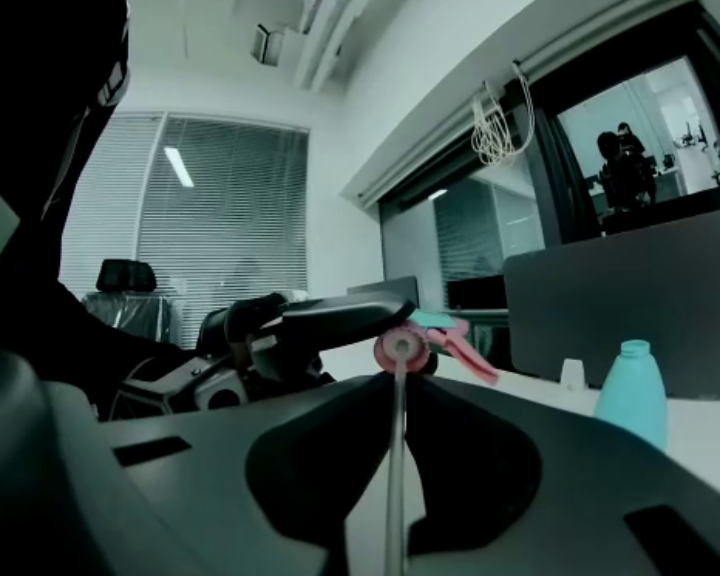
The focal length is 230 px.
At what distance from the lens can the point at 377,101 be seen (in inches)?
45.25

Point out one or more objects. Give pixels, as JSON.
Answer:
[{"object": "dark glass pane", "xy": [631, 158]}]

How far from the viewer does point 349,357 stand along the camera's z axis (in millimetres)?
779

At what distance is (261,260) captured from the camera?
1.56 metres

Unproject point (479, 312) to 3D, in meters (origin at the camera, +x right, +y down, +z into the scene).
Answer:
(0.840, 0.192, 1.518)

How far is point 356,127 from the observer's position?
145.0 centimetres

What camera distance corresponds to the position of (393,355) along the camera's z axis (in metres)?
0.13

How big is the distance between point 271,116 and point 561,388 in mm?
2237

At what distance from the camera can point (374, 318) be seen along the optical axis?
129 mm

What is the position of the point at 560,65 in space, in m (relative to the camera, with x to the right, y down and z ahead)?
(0.639, -0.732, 0.384)

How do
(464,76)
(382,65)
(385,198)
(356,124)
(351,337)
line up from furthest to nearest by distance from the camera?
(385,198) > (356,124) > (382,65) > (464,76) > (351,337)

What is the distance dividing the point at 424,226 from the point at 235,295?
59.71 inches

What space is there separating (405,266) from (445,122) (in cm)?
115.0

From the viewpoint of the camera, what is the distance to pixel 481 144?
69.0 centimetres

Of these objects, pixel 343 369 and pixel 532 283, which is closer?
pixel 532 283

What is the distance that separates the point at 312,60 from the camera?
1348 mm

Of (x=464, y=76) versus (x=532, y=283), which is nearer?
(x=532, y=283)

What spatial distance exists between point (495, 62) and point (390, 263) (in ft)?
4.83
